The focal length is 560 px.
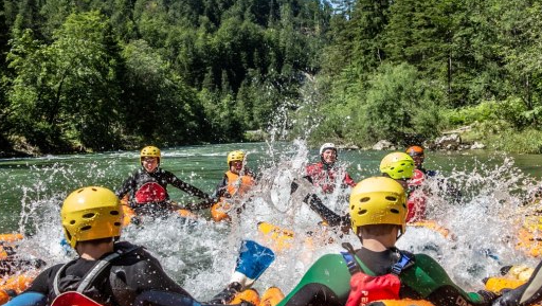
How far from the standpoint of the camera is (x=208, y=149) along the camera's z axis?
45.1m

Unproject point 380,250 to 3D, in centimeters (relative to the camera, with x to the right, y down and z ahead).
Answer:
(67, 59, 337)

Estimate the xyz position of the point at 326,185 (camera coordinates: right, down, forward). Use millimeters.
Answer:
(1061, 625, 10597)

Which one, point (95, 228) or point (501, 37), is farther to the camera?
point (501, 37)

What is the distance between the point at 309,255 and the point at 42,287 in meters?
4.44

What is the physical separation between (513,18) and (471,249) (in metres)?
27.8

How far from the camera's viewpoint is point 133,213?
10.4m

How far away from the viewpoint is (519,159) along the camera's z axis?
80.7ft

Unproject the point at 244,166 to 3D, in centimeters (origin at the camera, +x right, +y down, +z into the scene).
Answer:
(-57, 29, 1191)

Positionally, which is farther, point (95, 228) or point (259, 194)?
point (259, 194)

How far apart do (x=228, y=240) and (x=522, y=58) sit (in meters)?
22.1

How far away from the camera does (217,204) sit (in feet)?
38.3

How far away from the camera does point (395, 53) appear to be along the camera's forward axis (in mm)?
55410

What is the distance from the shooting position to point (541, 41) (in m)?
25.8

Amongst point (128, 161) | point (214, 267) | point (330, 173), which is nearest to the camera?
point (214, 267)

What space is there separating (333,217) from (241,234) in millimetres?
2343

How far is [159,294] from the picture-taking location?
11.7 ft

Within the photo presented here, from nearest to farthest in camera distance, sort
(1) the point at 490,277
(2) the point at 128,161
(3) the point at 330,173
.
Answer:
(1) the point at 490,277, (3) the point at 330,173, (2) the point at 128,161

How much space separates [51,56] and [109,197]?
46.1m

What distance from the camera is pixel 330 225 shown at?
313 inches

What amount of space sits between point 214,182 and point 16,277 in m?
13.5

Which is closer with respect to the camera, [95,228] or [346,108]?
[95,228]

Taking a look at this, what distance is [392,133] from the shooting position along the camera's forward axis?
3874cm
